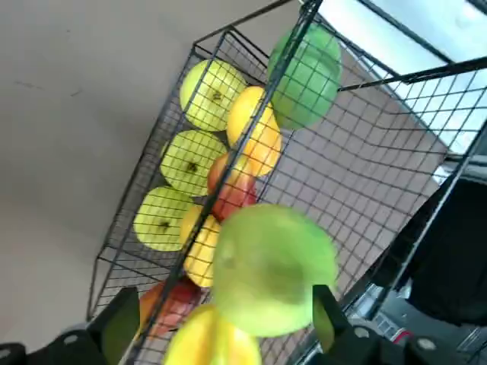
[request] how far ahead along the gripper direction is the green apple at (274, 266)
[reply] It's 0.011 m.
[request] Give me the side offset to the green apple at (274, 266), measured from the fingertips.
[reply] Roughly 0.025 m to the right for the green apple at (274, 266).
